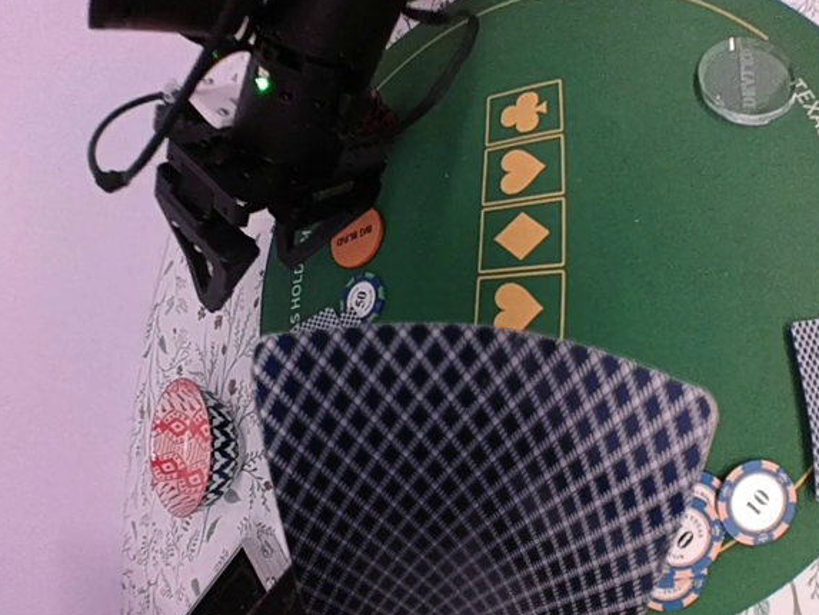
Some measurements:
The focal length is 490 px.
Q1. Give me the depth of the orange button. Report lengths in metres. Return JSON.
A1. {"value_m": 0.353}

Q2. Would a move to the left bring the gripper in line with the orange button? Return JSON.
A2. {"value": true}

